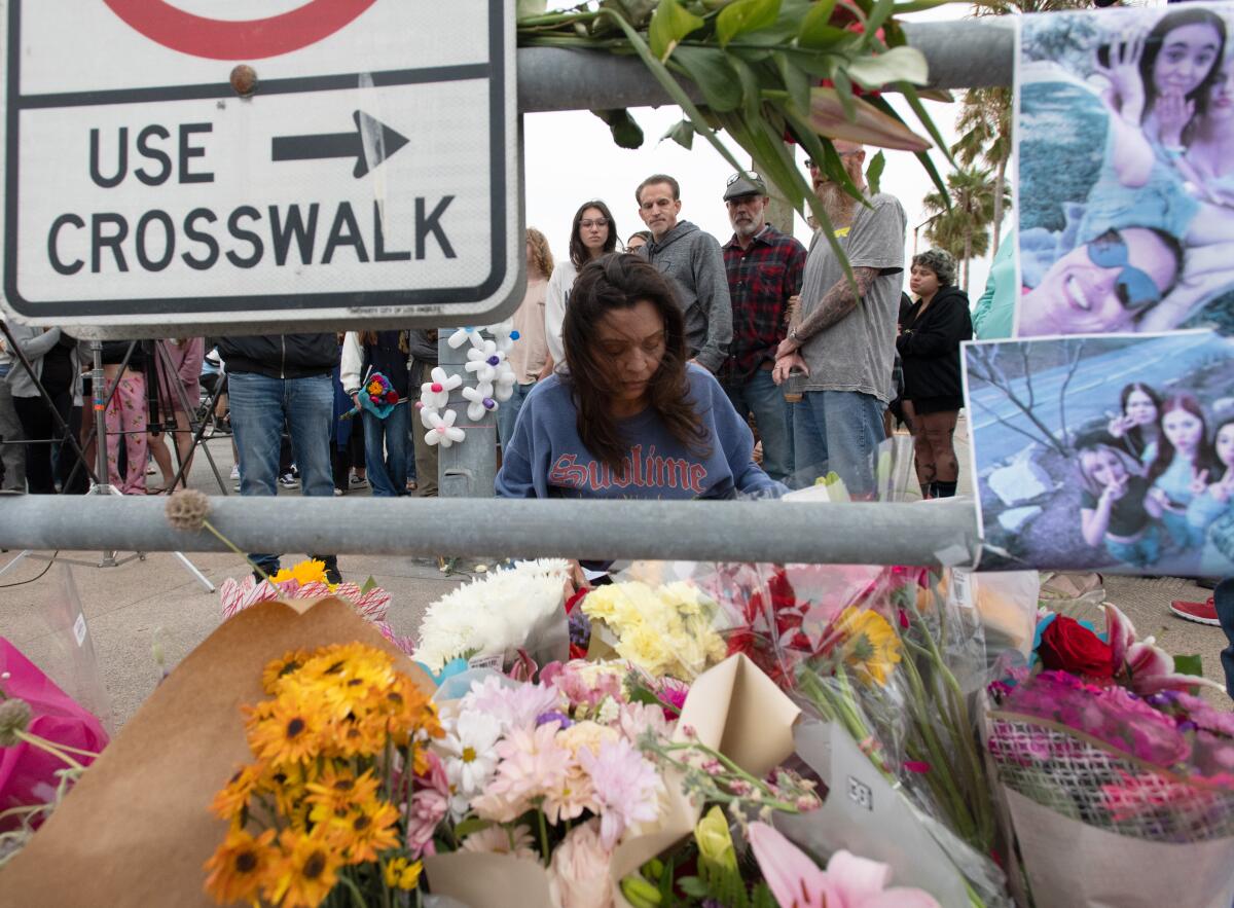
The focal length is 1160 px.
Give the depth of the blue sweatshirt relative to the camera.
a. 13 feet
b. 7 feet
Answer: b
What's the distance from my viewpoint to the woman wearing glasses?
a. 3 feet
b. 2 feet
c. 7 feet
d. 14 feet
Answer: d
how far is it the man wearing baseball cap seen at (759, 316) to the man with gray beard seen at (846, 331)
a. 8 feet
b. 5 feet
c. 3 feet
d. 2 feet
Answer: d
